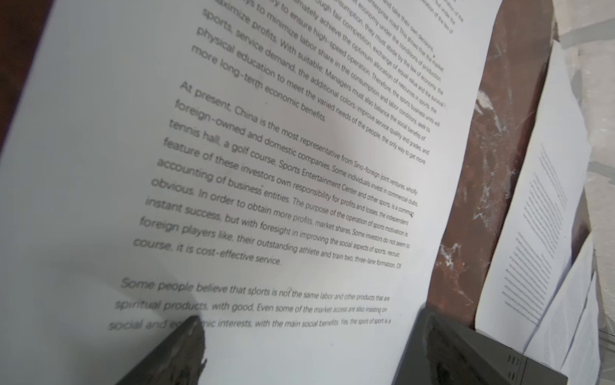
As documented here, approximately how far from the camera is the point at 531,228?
0.913 feet

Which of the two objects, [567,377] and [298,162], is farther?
[567,377]

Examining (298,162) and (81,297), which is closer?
(81,297)

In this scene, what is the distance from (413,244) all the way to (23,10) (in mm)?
190

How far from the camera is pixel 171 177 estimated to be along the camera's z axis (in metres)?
0.088

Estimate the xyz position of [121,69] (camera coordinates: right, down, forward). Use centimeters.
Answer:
(-5.6, -3.5, 7.8)

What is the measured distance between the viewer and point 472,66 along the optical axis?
0.185 metres

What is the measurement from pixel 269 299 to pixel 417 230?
0.106m

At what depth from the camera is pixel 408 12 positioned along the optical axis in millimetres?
143

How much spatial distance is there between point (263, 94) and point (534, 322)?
408 millimetres

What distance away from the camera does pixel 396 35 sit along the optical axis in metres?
0.140

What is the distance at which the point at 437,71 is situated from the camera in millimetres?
164

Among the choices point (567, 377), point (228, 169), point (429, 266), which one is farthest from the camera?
point (567, 377)

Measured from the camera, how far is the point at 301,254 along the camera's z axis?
12.0 cm

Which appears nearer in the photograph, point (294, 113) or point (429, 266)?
point (294, 113)

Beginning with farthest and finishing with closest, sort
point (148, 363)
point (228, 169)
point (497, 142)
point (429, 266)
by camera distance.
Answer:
1. point (497, 142)
2. point (429, 266)
3. point (228, 169)
4. point (148, 363)

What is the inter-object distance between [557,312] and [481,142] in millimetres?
332

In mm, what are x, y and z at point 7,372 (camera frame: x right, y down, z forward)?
(-81, 45, 72)

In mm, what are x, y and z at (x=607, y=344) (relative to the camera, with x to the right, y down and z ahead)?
(744, 350, 633)

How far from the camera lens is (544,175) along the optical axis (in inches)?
11.27

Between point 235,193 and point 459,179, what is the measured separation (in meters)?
0.168

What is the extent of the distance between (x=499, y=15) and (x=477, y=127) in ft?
0.292

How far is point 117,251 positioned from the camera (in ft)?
0.269
